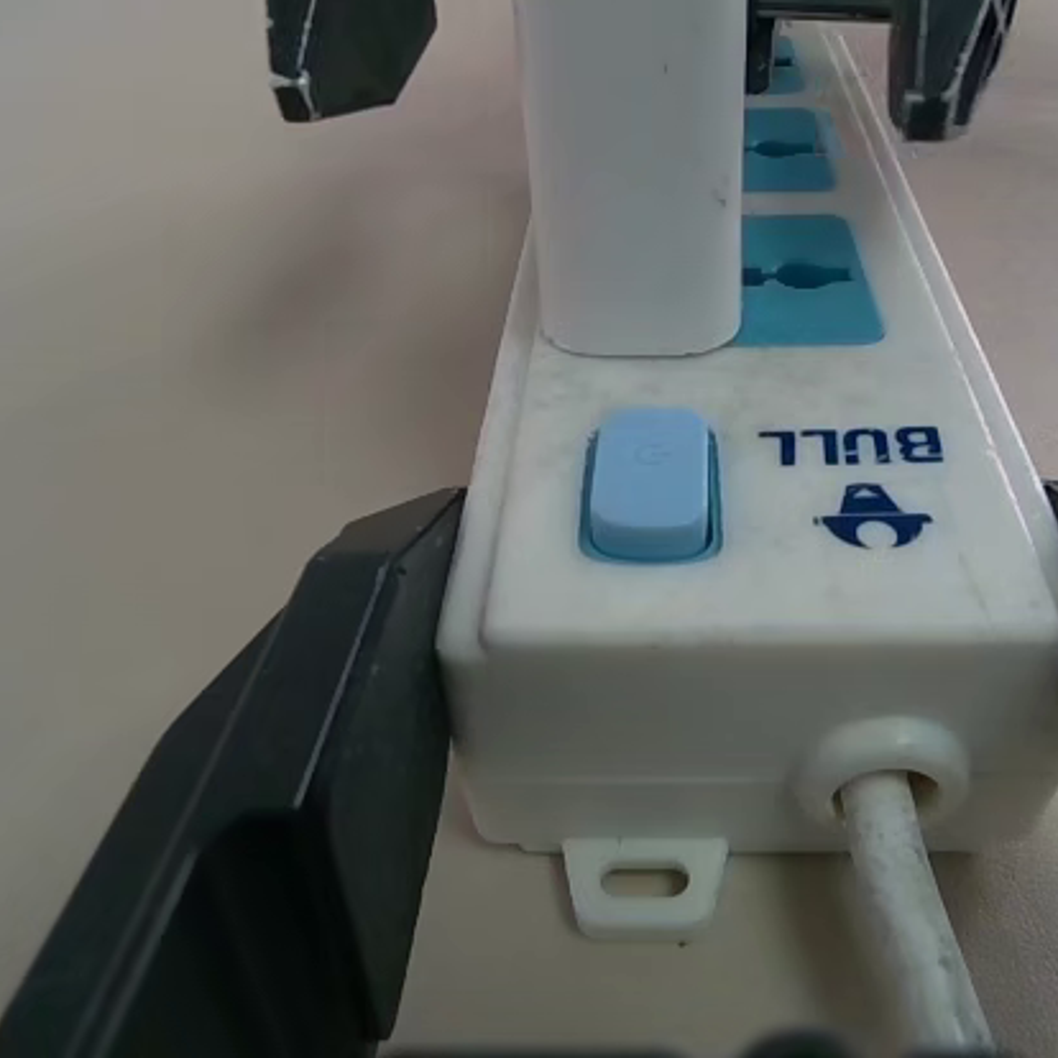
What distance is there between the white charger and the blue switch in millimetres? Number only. 37
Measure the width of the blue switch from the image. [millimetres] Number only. 12
